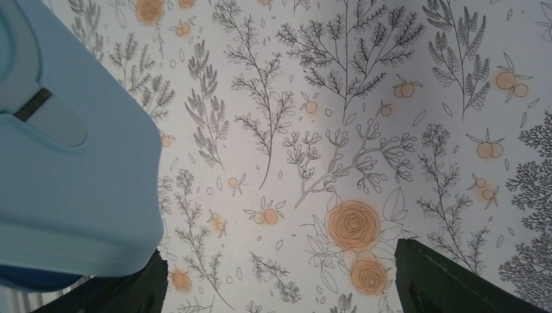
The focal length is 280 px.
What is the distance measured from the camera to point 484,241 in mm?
191

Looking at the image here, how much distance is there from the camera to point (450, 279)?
6.9 cm

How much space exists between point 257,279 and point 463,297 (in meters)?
0.19

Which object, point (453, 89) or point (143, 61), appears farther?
point (143, 61)

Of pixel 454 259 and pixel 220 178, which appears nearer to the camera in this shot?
pixel 454 259

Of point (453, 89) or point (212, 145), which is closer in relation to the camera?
point (453, 89)

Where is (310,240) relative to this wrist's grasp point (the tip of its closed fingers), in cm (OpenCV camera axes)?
(2.5, 3.1, 12.7)

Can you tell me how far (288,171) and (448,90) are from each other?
5.07 inches

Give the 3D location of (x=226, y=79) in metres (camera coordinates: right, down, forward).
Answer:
(-0.043, -0.066, 0.234)

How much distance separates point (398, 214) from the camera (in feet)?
0.67

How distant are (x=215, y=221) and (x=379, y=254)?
0.447ft

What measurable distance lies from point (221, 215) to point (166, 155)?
74 mm

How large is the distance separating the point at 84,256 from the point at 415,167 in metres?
0.20

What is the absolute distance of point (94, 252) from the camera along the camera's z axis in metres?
0.07

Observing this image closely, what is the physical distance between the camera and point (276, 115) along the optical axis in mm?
224

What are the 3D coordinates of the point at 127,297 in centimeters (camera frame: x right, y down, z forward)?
(-4.1, 3.8, 7.5)

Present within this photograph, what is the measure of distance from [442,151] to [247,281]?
0.18m

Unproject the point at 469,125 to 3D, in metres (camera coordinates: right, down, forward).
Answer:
(0.132, -0.023, 0.190)

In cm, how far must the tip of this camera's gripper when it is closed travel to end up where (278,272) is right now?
14.7

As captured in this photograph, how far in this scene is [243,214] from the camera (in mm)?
236

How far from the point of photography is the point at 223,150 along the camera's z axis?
9.34 inches

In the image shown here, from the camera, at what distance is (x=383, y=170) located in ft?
0.68

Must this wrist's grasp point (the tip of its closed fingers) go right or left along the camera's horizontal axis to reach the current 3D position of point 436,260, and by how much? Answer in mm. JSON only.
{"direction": "right", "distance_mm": 42}

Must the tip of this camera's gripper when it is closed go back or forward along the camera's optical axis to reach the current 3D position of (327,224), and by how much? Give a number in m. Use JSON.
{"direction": "forward", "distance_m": 0.123}

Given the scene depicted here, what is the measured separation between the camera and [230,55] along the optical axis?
232 millimetres
